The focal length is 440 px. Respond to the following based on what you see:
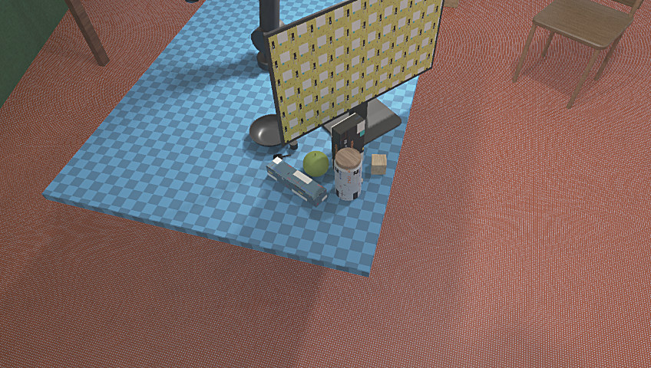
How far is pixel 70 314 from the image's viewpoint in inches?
81.15

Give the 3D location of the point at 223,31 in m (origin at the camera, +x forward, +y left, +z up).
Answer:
(1.790, 0.410, 0.615)

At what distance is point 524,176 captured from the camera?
2.464 meters

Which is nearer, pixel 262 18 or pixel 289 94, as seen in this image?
pixel 289 94

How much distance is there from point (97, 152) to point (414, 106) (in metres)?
1.994

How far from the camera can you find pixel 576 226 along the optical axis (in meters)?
2.252

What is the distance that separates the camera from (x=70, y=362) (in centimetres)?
192.5

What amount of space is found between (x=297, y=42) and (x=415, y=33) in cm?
42.1

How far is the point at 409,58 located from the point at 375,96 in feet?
0.507

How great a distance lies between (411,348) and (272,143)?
3.668 feet

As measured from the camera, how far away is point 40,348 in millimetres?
1968

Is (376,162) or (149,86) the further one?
(149,86)

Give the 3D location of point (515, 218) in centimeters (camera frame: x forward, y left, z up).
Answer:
(229.7, -98.4, -17.7)

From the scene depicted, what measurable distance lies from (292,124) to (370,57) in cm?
29.1

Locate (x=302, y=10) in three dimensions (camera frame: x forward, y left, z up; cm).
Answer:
(186.8, 9.9, 73.2)

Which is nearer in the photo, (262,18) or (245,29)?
(262,18)

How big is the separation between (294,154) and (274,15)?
48.2 centimetres

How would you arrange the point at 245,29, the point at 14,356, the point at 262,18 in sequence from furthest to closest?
1. the point at 14,356
2. the point at 245,29
3. the point at 262,18

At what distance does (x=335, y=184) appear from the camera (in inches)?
47.77

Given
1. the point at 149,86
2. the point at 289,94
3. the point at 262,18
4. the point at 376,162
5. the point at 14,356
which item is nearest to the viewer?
the point at 289,94

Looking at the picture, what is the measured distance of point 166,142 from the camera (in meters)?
1.410

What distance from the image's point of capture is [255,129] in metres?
1.405

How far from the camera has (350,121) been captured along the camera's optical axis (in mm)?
1195
